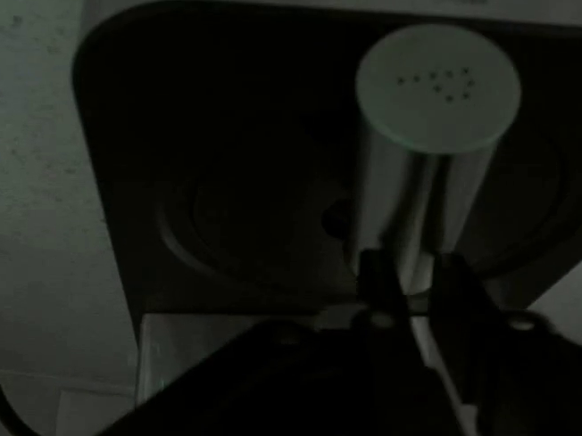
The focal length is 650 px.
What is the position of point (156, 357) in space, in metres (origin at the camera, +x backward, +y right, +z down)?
(-0.267, -0.055, 0.057)

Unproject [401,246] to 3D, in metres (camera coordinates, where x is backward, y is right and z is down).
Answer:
(-0.167, 0.028, 0.007)

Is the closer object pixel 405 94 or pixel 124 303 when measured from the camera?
pixel 405 94

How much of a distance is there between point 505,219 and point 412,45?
0.10m

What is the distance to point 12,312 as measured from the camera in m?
0.35

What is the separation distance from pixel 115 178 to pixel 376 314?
9.3cm

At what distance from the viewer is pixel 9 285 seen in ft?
1.07

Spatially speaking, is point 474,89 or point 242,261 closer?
point 474,89

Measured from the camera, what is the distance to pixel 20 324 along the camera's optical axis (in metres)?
0.37

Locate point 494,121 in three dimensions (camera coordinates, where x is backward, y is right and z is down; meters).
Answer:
(-0.131, 0.041, -0.019)

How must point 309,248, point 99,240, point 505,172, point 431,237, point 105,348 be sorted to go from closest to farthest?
1. point 431,237
2. point 505,172
3. point 309,248
4. point 99,240
5. point 105,348

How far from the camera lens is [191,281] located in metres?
0.25

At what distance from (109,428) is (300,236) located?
13.0cm

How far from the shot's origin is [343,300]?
27.0cm

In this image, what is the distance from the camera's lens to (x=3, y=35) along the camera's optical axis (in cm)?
18.4

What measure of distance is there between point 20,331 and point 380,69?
31.4cm

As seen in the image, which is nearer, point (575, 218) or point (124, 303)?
point (575, 218)

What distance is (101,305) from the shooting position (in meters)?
0.35

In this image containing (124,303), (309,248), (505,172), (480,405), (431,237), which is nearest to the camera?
(480,405)

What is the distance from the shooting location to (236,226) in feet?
0.70

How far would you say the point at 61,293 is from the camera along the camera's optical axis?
13.29 inches

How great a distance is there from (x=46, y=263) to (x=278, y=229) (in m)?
0.14

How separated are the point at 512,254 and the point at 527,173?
0.06 metres
